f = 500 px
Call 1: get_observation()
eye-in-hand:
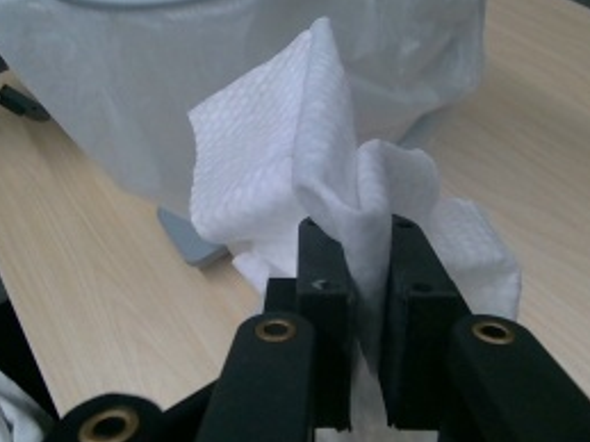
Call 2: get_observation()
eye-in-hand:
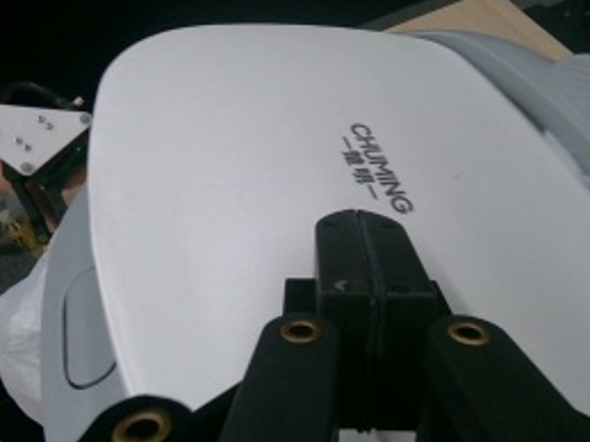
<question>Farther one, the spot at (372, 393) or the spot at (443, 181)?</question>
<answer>spot at (443, 181)</answer>
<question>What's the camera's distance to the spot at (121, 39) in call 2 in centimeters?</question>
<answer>122.9</answer>
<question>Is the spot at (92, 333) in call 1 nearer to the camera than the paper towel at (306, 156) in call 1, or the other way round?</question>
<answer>paper towel at (306, 156) in call 1</answer>
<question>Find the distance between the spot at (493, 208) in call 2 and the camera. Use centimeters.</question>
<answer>15.0</answer>
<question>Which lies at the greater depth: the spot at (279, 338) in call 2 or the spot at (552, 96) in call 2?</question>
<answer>spot at (552, 96) in call 2</answer>
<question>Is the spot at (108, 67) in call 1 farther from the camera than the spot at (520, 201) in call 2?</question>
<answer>Yes</answer>
